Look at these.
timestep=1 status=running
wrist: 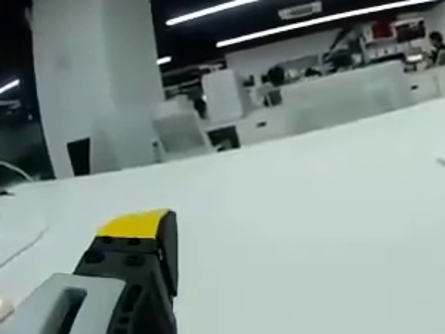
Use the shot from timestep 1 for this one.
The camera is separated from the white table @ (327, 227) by 0.35 m.
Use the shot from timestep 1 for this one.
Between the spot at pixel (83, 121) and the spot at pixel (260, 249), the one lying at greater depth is the spot at pixel (83, 121).
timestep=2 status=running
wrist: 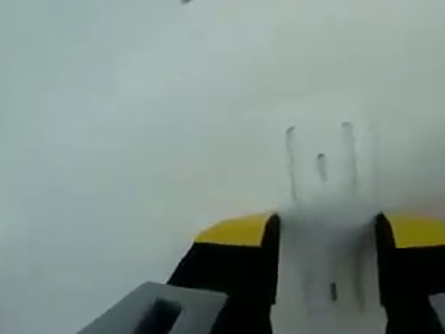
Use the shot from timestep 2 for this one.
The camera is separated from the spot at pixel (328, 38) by 0.11 m.
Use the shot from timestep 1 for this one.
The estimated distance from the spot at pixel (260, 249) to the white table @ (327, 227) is 0.08 m.
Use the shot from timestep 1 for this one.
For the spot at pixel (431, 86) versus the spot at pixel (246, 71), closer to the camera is the spot at pixel (431, 86).
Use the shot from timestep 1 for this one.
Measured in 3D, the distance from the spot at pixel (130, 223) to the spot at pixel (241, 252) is 0.26 m.
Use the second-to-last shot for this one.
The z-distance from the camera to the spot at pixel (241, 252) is 0.36 m.
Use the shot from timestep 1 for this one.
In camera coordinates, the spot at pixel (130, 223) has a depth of 0.12 m.
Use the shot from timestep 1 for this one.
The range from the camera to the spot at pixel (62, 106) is 2.96 m.
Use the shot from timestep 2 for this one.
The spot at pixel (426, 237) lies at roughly 0.08 m from the camera.
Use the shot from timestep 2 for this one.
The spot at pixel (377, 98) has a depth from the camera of 0.11 m.
